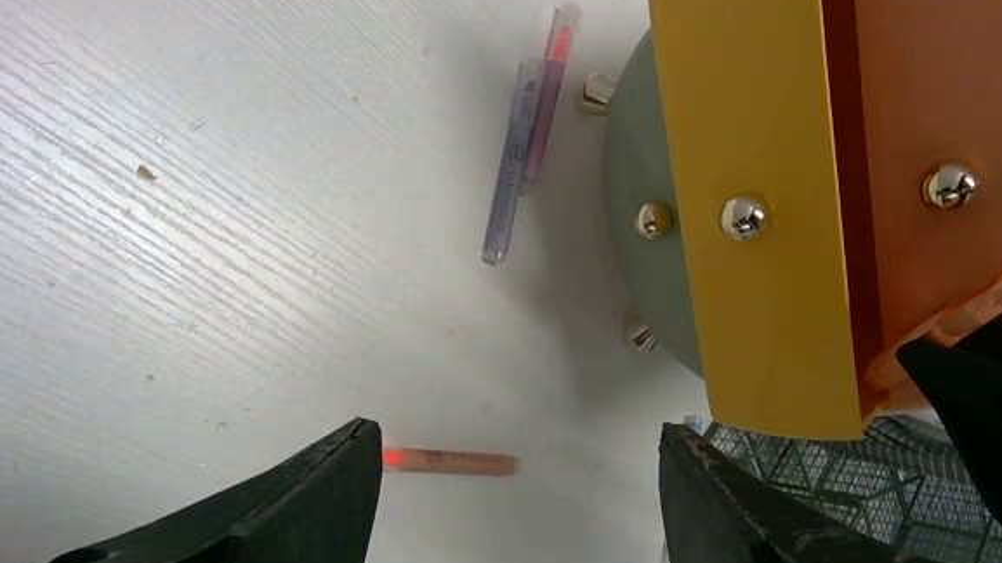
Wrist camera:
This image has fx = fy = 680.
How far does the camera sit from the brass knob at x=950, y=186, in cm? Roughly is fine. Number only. 28
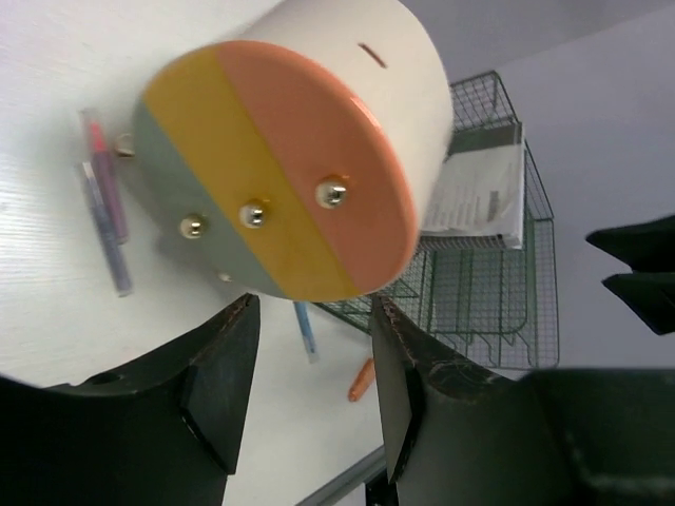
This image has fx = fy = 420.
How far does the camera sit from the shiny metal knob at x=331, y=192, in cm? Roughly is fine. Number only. 28
